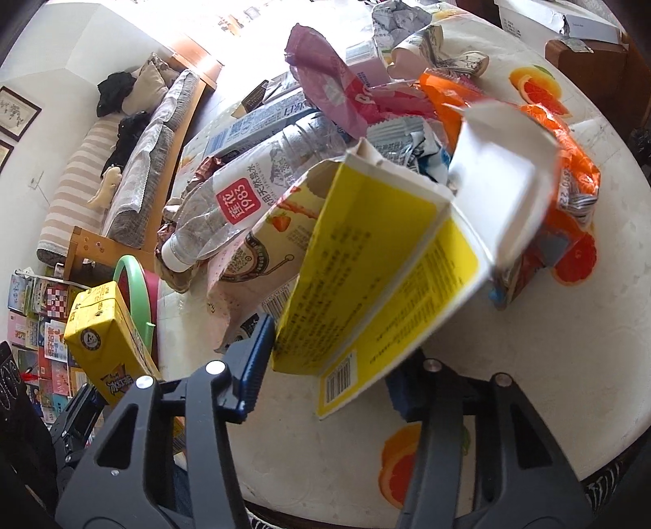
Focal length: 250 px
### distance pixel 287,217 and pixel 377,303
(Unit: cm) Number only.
6.3

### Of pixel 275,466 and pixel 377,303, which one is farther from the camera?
pixel 275,466

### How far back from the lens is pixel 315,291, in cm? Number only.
8.2

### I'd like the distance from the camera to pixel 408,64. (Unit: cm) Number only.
13.3

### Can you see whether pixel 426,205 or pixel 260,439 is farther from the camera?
pixel 260,439

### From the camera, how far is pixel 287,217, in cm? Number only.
12.2

